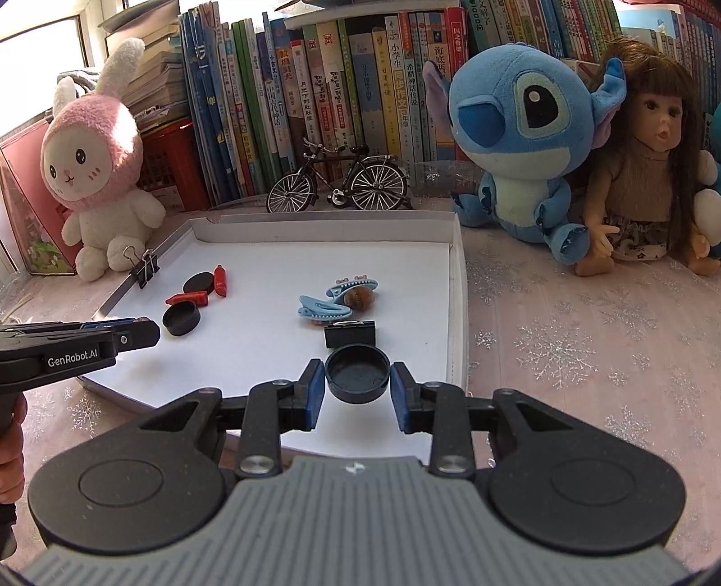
What's the z-distance of the spot at (278, 119) from the camera? (Unit: inches) Digits only.
=> 15.5
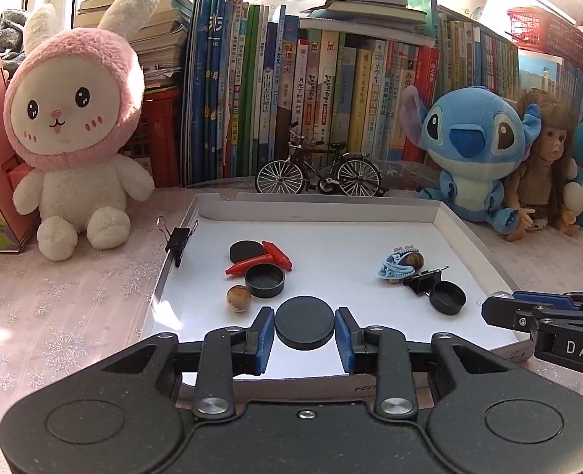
What's the z-distance of the spot at (132, 59) from the camera? (Unit: inches) Digits only.
=> 9.7
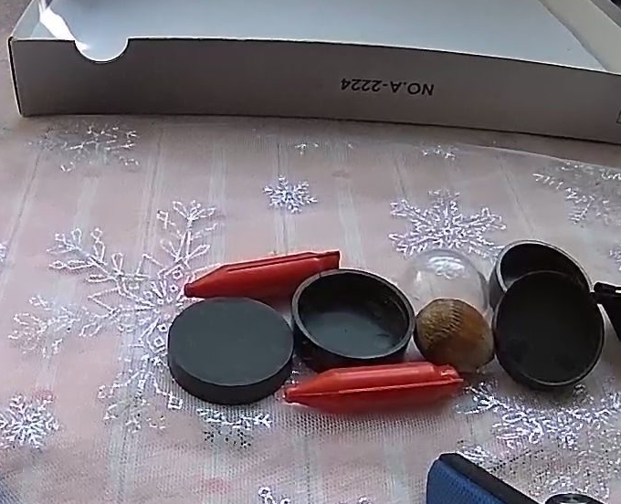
What's the z-distance of the spot at (411, 459) from the camera? (Unit: inches) Digits only.
=> 6.4
